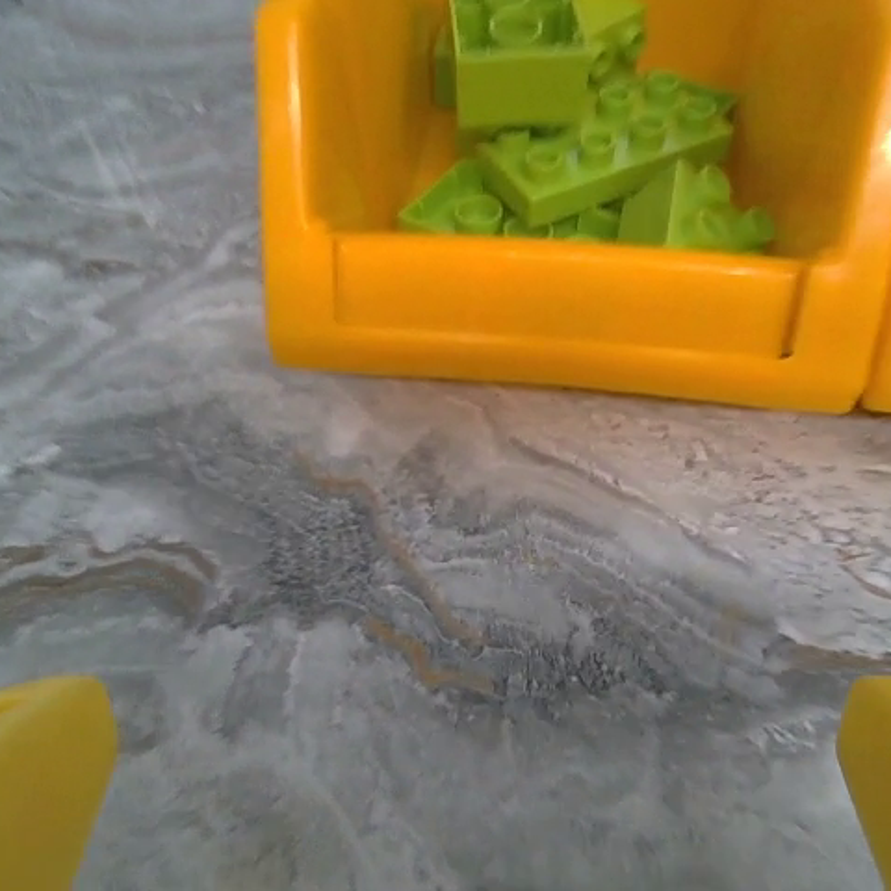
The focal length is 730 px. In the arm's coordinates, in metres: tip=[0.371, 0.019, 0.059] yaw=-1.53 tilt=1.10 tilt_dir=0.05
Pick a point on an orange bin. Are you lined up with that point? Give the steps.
Orange bin: pixel (832, 75)
Where the gripper would land if lowered vertically: (479, 796)
Error right in the image ≈ 0.073 m
Error up in the image ≈ 0.118 m
Image right, in the arm's axes = (cos(yaw), sin(yaw)) = (cos(-1.53), sin(-1.53)) = (0.041, -0.999)
Image up, in the arm's axes = (-sin(yaw), cos(yaw)) = (0.999, 0.041)
Move = error right * image right + error up * image up = 0.073 * (0.041, -0.999) + 0.118 * (0.999, 0.041) = (0.121, -0.068) m
Target = tip + move = (0.371, 0.019) + (0.121, -0.068) = (0.492, -0.049) m
Distance to move = sqrt(0.121^2 + (-0.068)^2) = 0.139 m
Lined up (within 0.02 m)? 0.139 >= 0.02, so no
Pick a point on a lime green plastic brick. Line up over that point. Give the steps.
Lime green plastic brick: pixel (646, 121)
Where the gripper would land if lowered vertically: (479, 796)
Error right in the image ≈ 0.048 m
Error up in the image ≈ 0.159 m
Image right, in the arm's axes = (cos(yaw), sin(yaw)) = (cos(-1.53), sin(-1.53)) = (0.041, -0.999)
Image up, in the arm's axes = (-sin(yaw), cos(yaw)) = (0.999, 0.041)
Move = error right * image right + error up * image up = 0.048 * (0.041, -0.999) + 0.159 * (0.999, 0.041) = (0.161, -0.041) m
Target = tip + move = (0.371, 0.019) + (0.161, -0.041) = (0.532, -0.022) m
Distance to move = sqrt(0.161^2 + (-0.041)^2) = 0.166 m
Lined up to begin with (within 0.02 m)? 0.166 >= 0.02, so no
